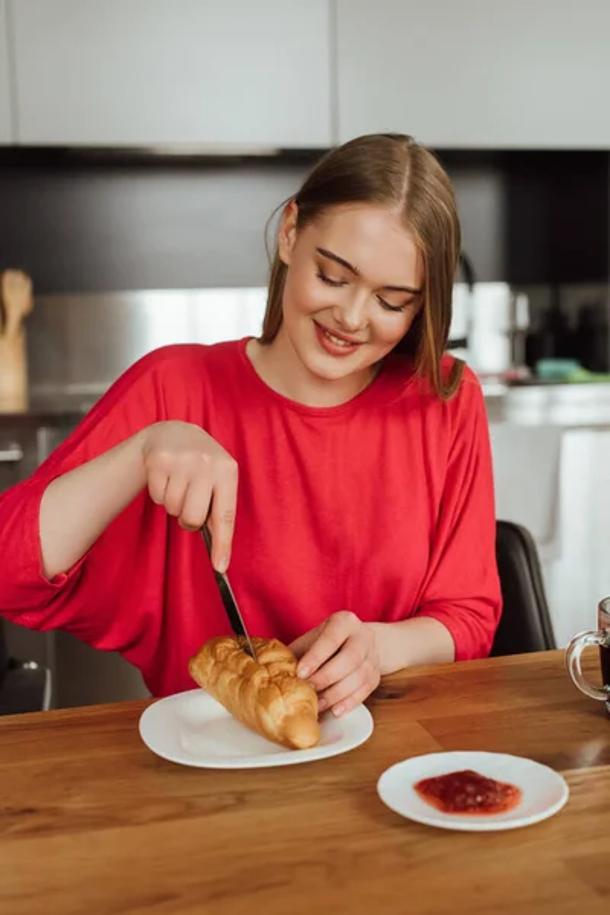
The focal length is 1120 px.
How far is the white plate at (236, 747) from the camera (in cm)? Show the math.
Endpoints: (139, 717), (368, 739)
True size ≈ 20.2 cm
Apparent size = √((368 − 139)² + (739 − 717)²) = 230 px
Distance = focal length × true size / apparent size = 1120 × 20.2 / 230 = 98.4 cm
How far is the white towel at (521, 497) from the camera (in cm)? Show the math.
Endpoints: (549, 426), (541, 555)
True size ≈ 33.7 cm
Apparent size = √((549 − 541)² + (555 − 426)²) = 129 px
Distance = focal length × true size / apparent size = 1120 × 33.7 / 129 = 292.6 cm
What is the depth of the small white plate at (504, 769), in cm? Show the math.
Endpoints: (377, 791), (568, 791)
True size ≈ 14.5 cm
Apparent size = 568 − 377 = 191 px
Distance = focal length × true size / apparent size = 1120 × 14.5 / 191 = 85.0 cm
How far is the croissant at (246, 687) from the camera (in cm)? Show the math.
Endpoints: (206, 643), (318, 742)
True size ≈ 13.4 cm
Apparent size = √((318 − 206)² + (742 − 643)²) = 149 px
Distance = focal length × true size / apparent size = 1120 × 13.4 / 149 = 100.7 cm
